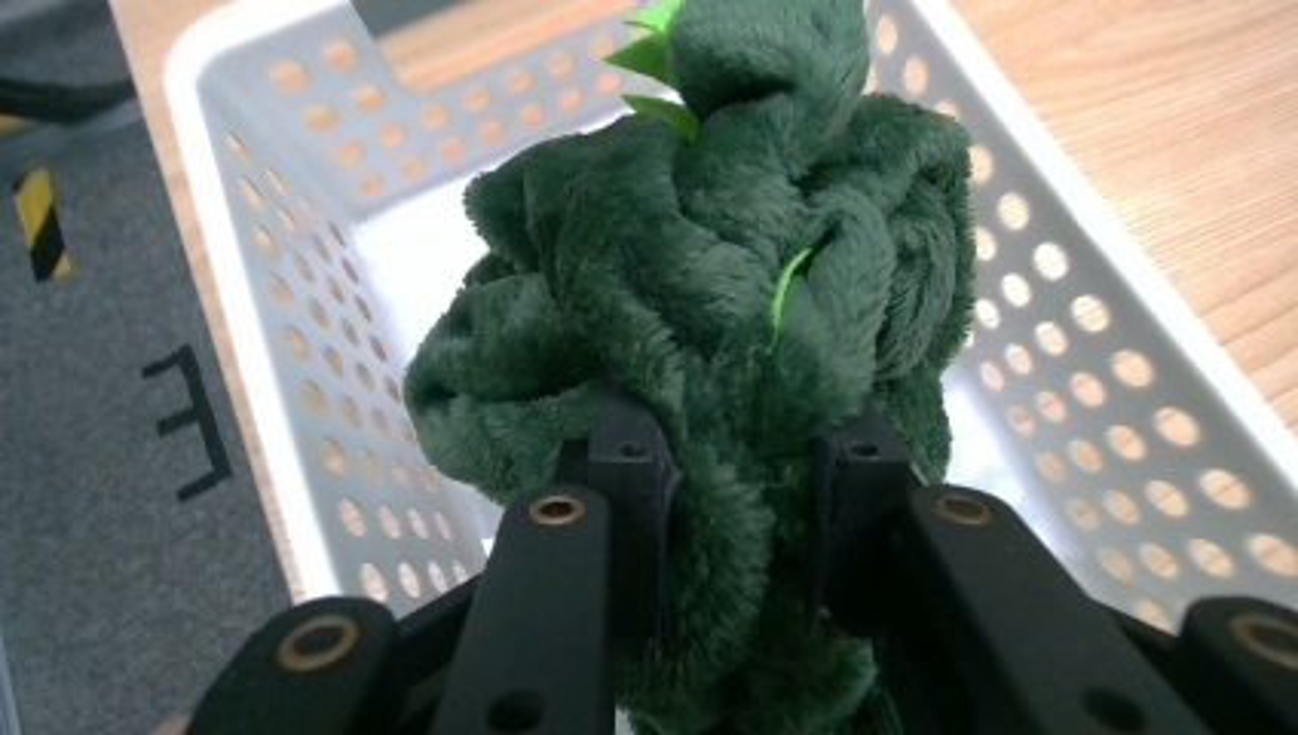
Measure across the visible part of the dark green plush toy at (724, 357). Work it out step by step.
True size: about 10.1 cm
Edges: (470, 274), (947, 431)
Apparent size = sqrt((947 - 470)^2 + (431 - 274)^2) = 502 px
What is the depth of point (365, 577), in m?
0.129
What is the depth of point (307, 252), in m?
0.177
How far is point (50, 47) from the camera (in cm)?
101.1
